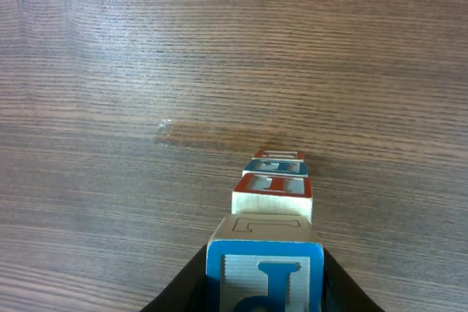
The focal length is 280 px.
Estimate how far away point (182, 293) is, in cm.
6.2
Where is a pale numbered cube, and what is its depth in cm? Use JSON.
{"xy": [265, 256], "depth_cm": 7.4}
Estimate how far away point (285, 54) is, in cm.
17.8
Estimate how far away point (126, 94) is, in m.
0.195
